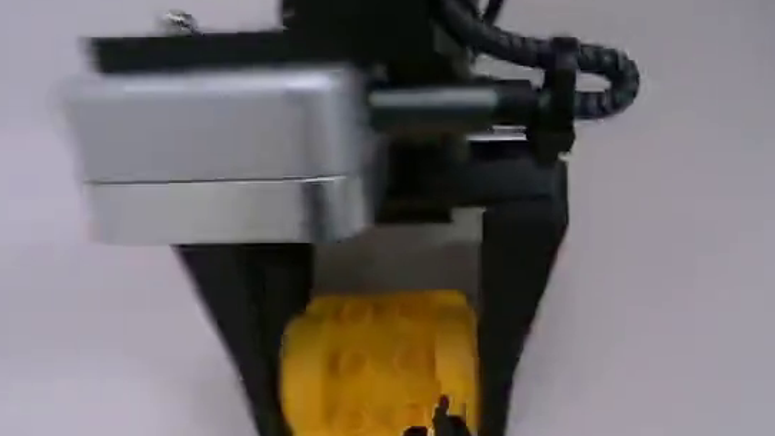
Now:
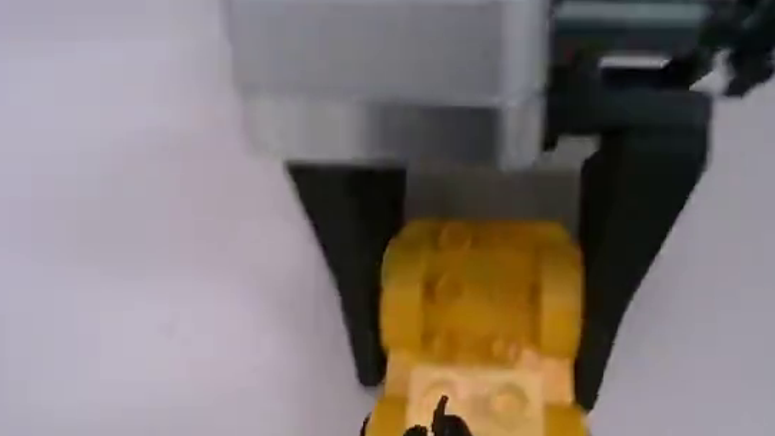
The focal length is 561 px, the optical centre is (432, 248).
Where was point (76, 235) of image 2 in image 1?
[5, 304]
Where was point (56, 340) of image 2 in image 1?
out of view
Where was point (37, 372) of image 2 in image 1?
out of view
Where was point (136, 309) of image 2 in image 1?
[63, 375]
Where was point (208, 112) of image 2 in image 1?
hidden
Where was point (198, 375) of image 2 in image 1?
out of view
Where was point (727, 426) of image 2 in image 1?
out of view
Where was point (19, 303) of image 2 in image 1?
out of view
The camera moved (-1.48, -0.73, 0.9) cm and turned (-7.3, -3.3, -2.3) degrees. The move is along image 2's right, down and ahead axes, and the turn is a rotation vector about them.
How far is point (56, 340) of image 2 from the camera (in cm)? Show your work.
Match in image 1: out of view, so can't triangulate
Estimated depth ≈ 19.4 cm
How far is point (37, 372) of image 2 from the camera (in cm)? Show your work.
Match in image 1: out of view, so can't triangulate
Estimated depth ≈ 19.0 cm
